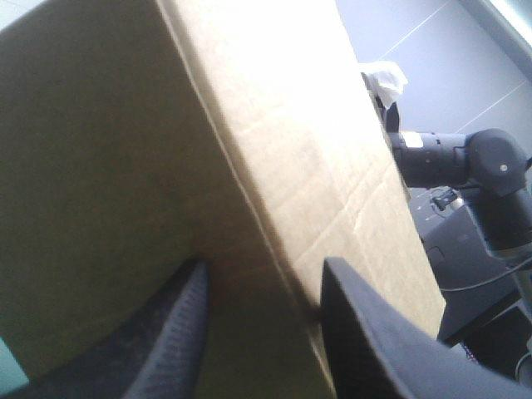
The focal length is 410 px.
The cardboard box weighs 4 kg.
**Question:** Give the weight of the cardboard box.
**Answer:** The cardboard box weighs 4 kg.

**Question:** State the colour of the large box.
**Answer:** The large box is brown.

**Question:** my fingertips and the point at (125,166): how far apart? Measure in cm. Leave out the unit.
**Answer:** 5.3

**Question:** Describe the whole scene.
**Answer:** A large brown cardboard box fills most of the view, tilted at an angle, with two dark, blurry gripper fingers in front of it at the bottom. On the right, behind the box, there is a black robot arm with a cable and a small piece of white material near its upper end, against a grey background.

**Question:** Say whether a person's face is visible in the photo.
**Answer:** No, no face is visible.

